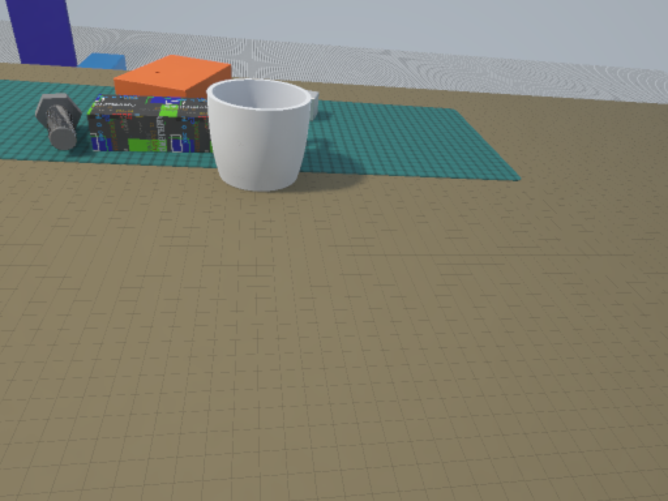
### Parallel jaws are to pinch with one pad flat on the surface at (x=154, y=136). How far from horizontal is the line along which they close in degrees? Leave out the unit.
0

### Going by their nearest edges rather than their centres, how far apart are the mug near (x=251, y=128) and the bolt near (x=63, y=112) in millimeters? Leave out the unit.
109

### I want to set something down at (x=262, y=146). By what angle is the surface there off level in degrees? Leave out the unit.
86

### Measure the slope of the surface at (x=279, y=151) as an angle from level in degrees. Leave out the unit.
85

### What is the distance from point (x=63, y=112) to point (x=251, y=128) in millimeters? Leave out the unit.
181

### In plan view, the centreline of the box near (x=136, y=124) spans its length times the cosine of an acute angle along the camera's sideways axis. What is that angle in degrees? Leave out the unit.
11

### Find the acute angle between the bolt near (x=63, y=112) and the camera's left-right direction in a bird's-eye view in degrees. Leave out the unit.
62

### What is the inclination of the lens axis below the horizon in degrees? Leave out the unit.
34

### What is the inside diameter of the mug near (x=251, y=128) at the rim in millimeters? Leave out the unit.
70

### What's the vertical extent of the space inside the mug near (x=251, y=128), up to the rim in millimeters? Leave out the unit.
64

